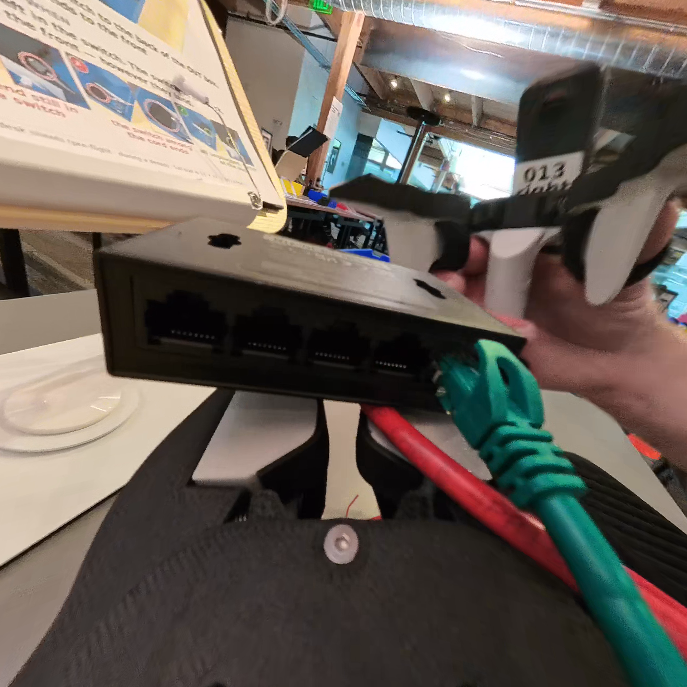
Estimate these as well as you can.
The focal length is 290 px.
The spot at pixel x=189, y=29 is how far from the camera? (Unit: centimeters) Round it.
22 centimeters

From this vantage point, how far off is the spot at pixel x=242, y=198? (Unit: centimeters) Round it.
19 centimeters

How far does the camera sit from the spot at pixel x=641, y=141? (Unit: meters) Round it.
0.10 meters

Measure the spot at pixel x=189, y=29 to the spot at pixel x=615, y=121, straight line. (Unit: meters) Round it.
4.55 meters

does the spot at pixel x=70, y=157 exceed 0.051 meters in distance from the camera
Yes

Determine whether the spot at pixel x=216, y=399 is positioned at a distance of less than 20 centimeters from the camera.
Yes

